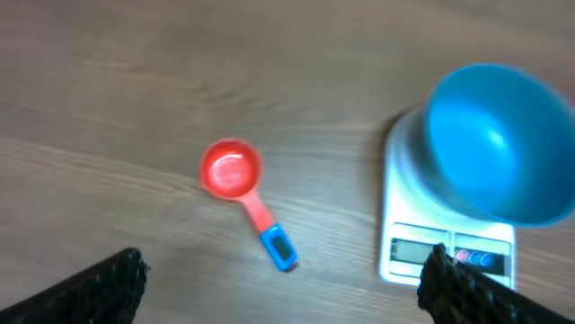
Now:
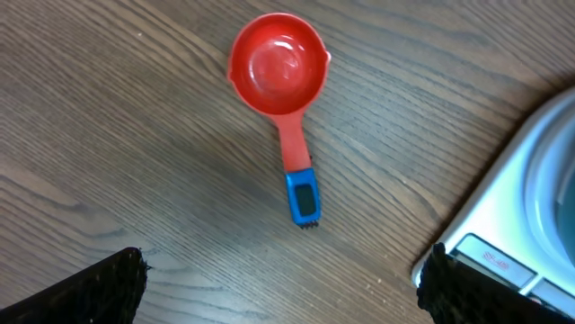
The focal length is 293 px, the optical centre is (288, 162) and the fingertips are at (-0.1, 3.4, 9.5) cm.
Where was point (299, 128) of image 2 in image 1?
[258, 199]
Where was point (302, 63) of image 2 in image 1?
[244, 163]
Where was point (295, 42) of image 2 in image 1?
[235, 153]
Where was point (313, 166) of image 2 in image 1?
[277, 223]
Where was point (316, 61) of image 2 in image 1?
[252, 158]
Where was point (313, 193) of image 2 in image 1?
[284, 240]
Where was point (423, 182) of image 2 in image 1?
[351, 207]
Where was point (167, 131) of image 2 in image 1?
[169, 242]
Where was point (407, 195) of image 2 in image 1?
[347, 219]
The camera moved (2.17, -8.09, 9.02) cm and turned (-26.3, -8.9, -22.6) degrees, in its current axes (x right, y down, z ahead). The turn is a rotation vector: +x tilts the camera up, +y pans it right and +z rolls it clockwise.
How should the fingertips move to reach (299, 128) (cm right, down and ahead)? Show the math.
In image 1: (258, 199)
Lens distortion: small
With the camera's turn undone = (258, 199) rotated by (26.3, 8.9, 22.6) degrees = (318, 58)
Parallax in y = 58 − 128 = -70 px
Pixels from centre = 58 − 162 = -104 px
Depth = (focal length × move down − pixels from centre × move ahead) ÷ parallax = (293 × (-8.09) − (-104) × 9.02) ÷ (-70) = (-2370.37 − (-938.08)) ÷ (-70) = -1432.29 ÷ (-70) = 20.5 cm
Right of the camera = (x − centre x) × depth ÷ focal length = (299 − 288) × 20.5 ÷ 293 = 0.8 cm
Down from the camera = (y − centre y) × depth ÷ focal length = (128 − 162) × 20.5 ÷ 293 = -2.4 cm
Offset = (right, down, depth) − fingertips = (0.8, -2.4, 20.5) − (-0.1, 3.4, 9.5) = (0.9, -5.8, 11.0) cm
Between the fingers? no
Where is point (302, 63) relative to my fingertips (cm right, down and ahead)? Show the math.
In image 1: (244, 163)
Lens distortion: small
With the camera's turn undone = (244, 163) rotated by (26.3, 8.9, 22.6) degrees = (319, 12)
Parallax in y = 12 − 63 = -51 px
Pixels from centre = 12 − 162 = -150 px
Depth = (focal length × move down − pixels from centre × move ahead) ÷ parallax = (293 × (-8.09) − (-150) × 9.02) ÷ (-51) = (-2370.37 − (-1353)) ÷ (-51) = -1017.37 ÷ (-51) = 19.9 cm
Right of the camera = (x − centre x) × depth ÷ focal length = (302 − 288) × 19.9 ÷ 293 = 1.0 cm
Down from the camera = (y − centre y) × depth ÷ focal length = (63 − 162) × 19.9 ÷ 293 = -6.7 cm
Offset = (right, down, depth) − fingertips = (1.0, -6.7, 19.9) − (-0.1, 3.4, 9.5) = (1.1, -10.1, 10.4) cm
Between the fingers? no
